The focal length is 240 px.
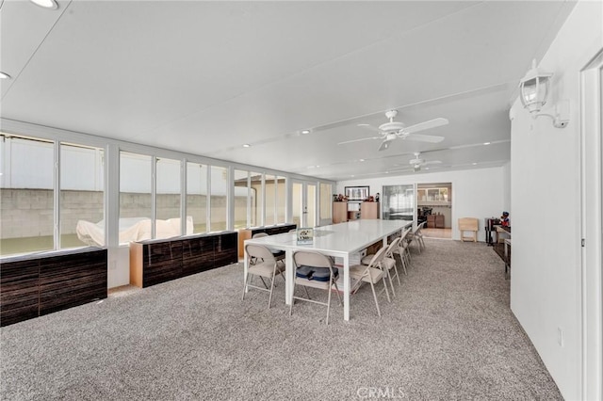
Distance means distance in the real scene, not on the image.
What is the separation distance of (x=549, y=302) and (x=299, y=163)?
536 cm

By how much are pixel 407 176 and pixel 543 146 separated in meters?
7.63

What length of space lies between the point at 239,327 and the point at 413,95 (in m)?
3.05

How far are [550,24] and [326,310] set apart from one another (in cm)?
313

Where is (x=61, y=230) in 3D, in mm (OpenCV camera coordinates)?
(-3576, 443, 3510)

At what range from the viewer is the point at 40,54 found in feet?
5.65

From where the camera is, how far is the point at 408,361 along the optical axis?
196cm

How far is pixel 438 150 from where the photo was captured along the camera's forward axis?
16.4 ft

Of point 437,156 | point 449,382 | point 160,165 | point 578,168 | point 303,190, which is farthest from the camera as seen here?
point 303,190

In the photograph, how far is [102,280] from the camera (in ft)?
11.4

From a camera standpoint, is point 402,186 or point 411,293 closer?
point 411,293

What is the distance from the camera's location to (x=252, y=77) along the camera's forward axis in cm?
205

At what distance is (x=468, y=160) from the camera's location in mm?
6301

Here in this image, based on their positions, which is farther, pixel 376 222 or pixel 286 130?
pixel 376 222

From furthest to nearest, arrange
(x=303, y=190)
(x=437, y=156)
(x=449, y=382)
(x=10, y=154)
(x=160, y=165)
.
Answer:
(x=303, y=190) → (x=437, y=156) → (x=160, y=165) → (x=10, y=154) → (x=449, y=382)

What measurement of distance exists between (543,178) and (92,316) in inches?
192

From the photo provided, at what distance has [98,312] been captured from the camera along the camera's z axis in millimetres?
3014

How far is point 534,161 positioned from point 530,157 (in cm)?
10

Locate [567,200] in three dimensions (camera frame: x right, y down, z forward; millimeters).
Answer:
(1714, -3, 1516)

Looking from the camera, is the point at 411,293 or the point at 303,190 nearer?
the point at 411,293

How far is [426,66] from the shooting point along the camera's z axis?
1.90m

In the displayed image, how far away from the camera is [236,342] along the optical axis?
227cm

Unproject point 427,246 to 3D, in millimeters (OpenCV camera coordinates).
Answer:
(3797, 1380, 7105)
